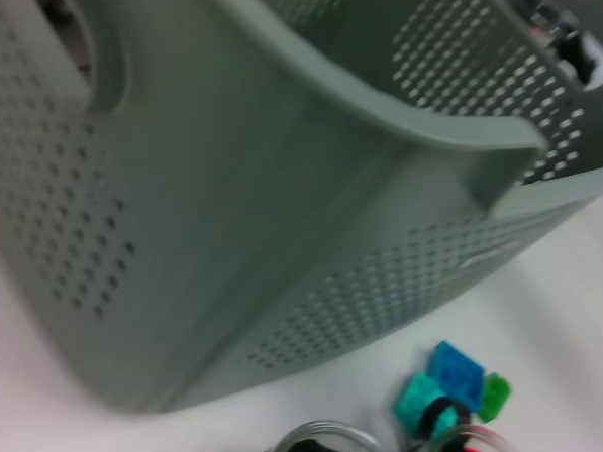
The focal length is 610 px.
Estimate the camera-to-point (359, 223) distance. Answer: approximately 0.167 m
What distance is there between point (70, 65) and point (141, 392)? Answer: approximately 0.124 m
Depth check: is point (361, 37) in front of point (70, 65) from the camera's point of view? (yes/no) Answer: no
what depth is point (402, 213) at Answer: approximately 0.176 m
